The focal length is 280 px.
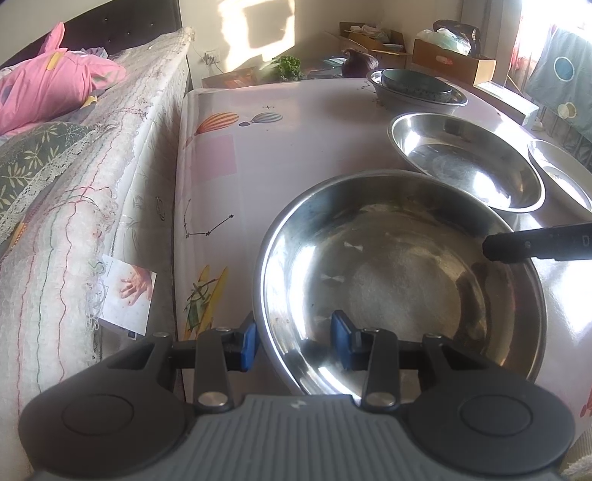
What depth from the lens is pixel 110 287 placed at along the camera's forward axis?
0.594 ft

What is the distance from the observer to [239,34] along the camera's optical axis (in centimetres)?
142.6

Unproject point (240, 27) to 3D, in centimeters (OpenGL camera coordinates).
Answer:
(-34.7, 134.4, -139.3)

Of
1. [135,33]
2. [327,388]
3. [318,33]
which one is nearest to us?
[327,388]

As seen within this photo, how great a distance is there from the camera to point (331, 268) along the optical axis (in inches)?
7.44

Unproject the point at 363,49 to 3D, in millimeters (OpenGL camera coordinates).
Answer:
(396, 1141, -1380)

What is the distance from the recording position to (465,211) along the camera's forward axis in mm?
196

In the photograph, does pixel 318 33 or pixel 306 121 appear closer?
pixel 306 121

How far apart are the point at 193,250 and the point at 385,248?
0.154m

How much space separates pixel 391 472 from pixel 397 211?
0.202m

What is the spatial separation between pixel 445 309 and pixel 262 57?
1.920 metres

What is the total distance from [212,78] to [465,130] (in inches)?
27.88

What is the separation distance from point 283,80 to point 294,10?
4.575 feet

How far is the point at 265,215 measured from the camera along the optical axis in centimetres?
24.2

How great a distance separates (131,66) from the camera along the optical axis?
2.405 ft

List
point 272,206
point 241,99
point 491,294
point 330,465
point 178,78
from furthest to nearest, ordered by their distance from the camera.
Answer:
point 178,78
point 241,99
point 272,206
point 491,294
point 330,465

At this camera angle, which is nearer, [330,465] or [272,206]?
[330,465]

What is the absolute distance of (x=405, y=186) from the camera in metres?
0.210

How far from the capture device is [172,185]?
0.561 m

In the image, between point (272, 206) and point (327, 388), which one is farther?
point (272, 206)

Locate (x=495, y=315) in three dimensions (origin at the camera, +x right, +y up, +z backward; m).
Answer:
(0.136, -0.049, -0.154)

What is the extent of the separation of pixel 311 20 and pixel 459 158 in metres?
1.777

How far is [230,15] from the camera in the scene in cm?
131.3
